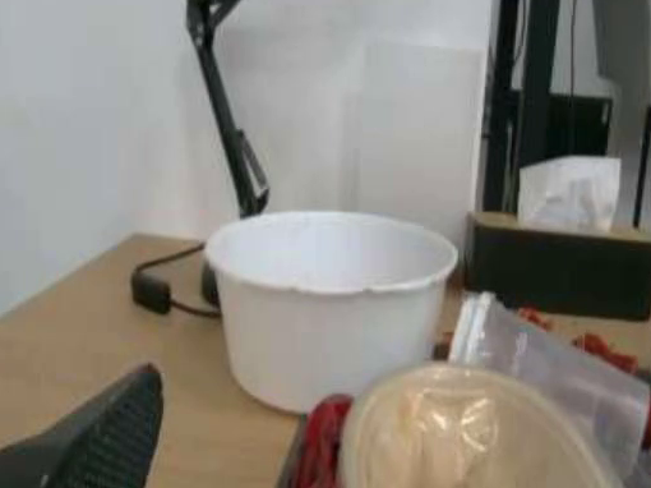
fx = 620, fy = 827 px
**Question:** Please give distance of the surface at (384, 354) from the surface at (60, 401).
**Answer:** 26.3 cm

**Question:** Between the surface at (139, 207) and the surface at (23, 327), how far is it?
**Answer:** 31.9 cm

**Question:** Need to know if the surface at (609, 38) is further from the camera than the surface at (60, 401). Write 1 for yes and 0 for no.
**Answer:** 1

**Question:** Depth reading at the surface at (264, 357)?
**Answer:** 49.5 cm

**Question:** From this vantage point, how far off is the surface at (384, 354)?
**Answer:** 48.3 cm

